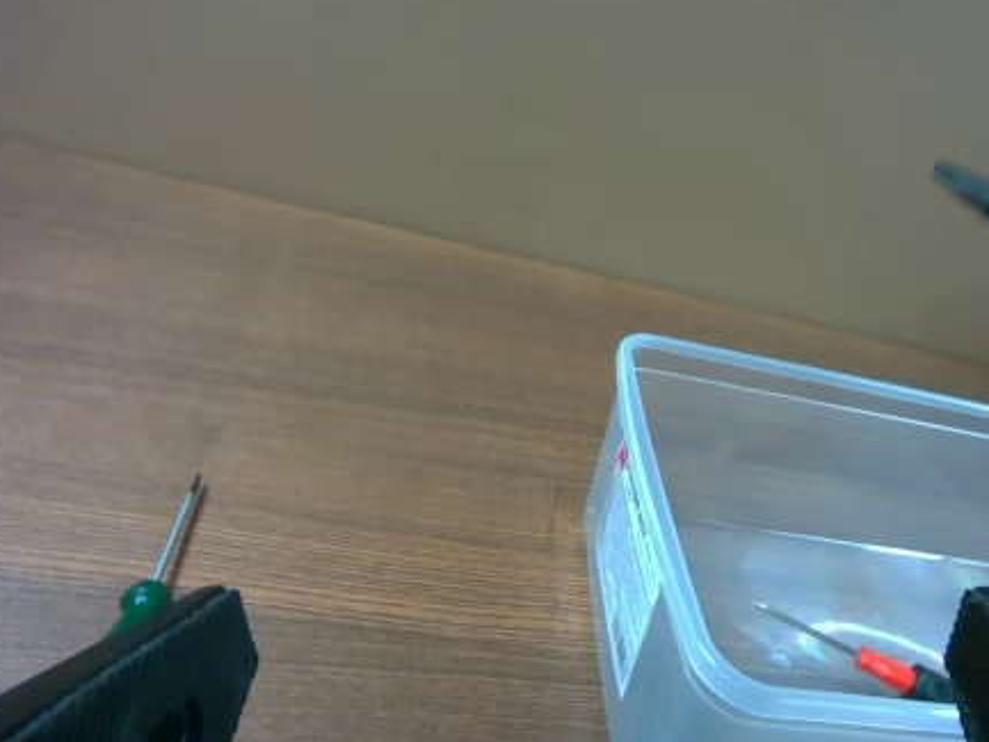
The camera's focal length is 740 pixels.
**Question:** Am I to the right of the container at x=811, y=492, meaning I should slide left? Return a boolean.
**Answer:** false

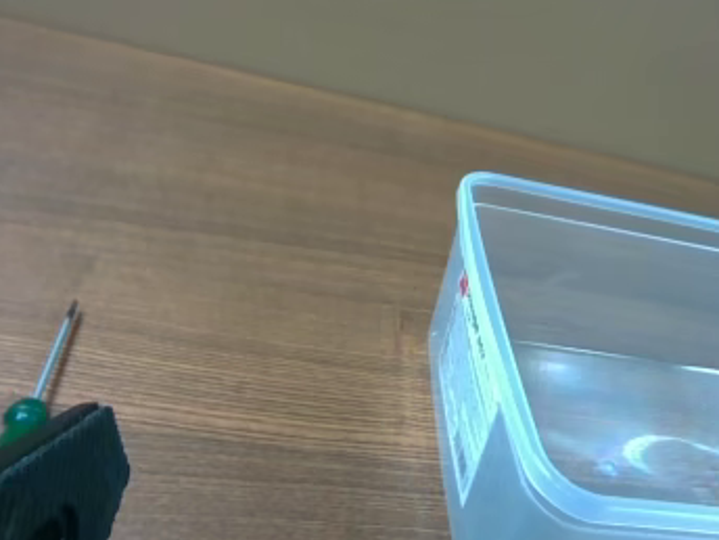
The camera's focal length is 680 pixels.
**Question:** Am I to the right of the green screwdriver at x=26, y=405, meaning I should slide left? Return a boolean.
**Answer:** true

